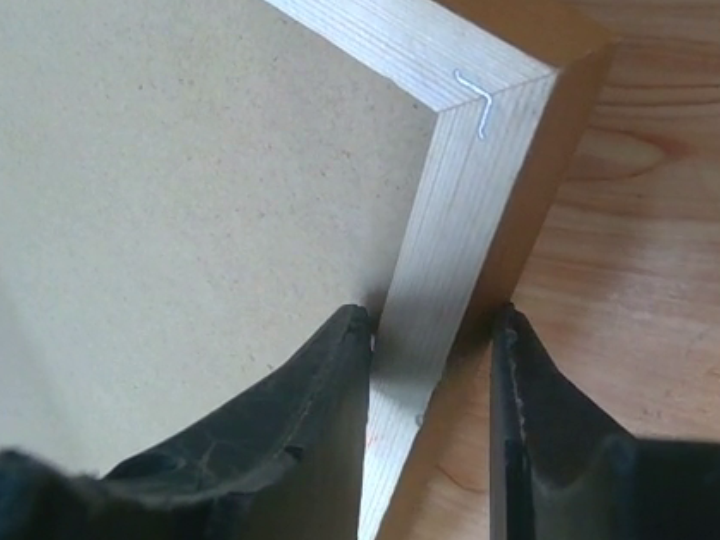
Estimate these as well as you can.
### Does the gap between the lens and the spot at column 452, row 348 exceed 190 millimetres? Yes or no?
No

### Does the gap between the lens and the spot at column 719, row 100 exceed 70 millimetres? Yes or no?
Yes

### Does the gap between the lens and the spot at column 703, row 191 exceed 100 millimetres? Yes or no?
Yes

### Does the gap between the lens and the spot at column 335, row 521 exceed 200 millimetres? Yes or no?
No

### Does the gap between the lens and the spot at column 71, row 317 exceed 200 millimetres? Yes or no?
Yes

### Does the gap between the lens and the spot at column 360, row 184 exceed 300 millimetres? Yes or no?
No

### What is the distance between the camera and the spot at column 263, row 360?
The depth is 200 millimetres.

